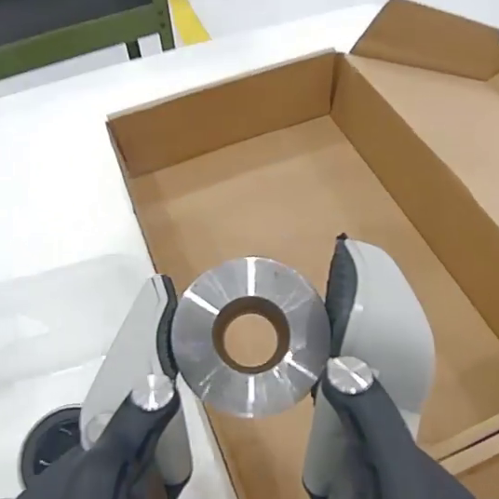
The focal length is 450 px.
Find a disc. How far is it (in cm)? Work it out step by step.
Location: (246, 397)
Edges: (195, 392), (307, 280)
Span in the image = √((307 - 195)² + (392 - 280)²) = 158 px
Real span ≈ 4.0 cm
Depth = focal length × real span / span in the image = 450 × 4.0 / 158 = 11.4 cm
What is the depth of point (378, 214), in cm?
37.0
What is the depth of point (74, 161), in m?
0.430
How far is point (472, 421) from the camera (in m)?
0.280
